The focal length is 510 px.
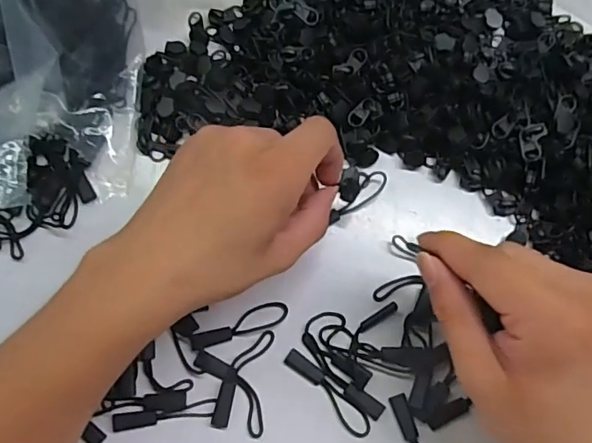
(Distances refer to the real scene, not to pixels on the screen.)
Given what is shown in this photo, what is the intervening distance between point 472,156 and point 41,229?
0.269 metres

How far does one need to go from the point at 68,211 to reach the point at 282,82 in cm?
15.6

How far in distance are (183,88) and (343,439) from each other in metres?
0.233

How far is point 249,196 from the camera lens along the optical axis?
221 millimetres

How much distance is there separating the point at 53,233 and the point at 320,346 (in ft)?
0.581

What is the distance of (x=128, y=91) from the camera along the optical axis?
325mm

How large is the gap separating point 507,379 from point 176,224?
15.4 centimetres

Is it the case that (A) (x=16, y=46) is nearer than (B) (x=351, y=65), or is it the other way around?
(A) (x=16, y=46)

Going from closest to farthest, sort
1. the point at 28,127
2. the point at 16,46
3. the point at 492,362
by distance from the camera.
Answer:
the point at 492,362, the point at 16,46, the point at 28,127

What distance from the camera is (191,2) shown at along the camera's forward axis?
1.160ft

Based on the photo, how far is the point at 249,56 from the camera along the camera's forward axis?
0.328 metres

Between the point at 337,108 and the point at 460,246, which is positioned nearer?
the point at 460,246

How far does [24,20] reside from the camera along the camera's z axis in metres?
0.260

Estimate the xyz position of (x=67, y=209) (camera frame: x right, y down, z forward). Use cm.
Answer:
(-14.2, -0.7, 31.6)

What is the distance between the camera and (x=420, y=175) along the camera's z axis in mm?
320

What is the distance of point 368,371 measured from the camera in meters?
0.288

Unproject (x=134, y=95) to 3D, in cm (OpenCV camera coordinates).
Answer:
(-10.4, -8.1, 32.6)

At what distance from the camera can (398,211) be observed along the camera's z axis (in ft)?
1.035

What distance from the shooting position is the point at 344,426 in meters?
0.284

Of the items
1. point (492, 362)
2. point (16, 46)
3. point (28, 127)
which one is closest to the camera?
point (492, 362)

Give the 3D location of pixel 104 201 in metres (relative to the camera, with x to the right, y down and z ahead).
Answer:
(-0.120, -0.013, 0.319)

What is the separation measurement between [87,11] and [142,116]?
0.223ft
